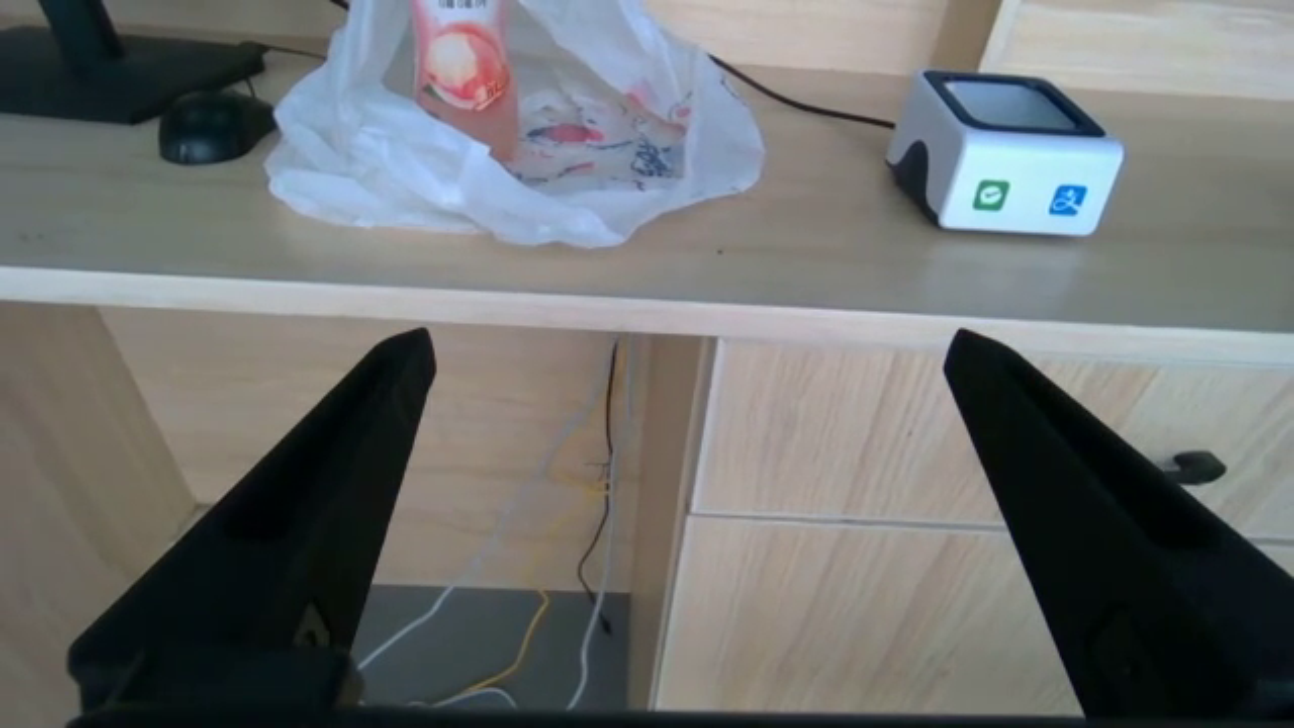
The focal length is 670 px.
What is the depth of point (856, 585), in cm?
45.8
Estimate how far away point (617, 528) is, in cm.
112.6
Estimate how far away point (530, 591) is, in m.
1.260
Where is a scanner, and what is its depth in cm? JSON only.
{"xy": [1005, 150], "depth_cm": 37.6}
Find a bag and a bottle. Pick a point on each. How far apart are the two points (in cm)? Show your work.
Bag: pixel (605, 150), depth ≈ 46.8 cm
Bottle: pixel (464, 49), depth ≈ 39.6 cm
Gap across the image ≈ 8.8 cm
Depth gap = 46.8 - 39.6 = 7.2 cm
Straight-line distance = √(gap across the image² + depth gap²) = √(8.8² + 7.2²) = 11.4 cm
